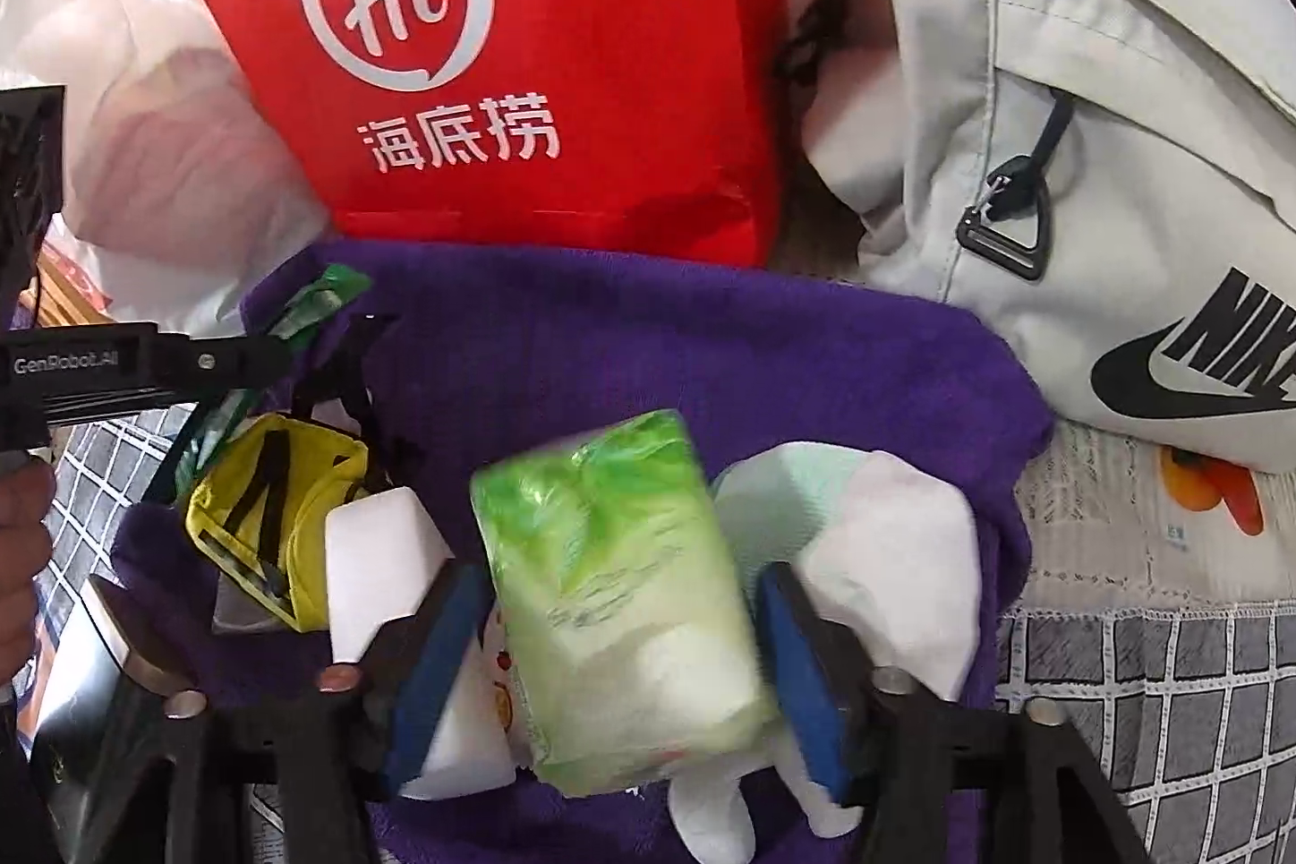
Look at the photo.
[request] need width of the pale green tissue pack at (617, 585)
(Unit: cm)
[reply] Around 5 cm
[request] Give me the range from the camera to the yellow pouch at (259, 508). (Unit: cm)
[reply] Around 19 cm
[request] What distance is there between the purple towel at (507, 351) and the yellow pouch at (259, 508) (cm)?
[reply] Around 13 cm
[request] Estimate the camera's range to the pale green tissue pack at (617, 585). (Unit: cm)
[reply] Around 11 cm
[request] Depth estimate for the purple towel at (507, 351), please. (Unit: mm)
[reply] Around 231 mm
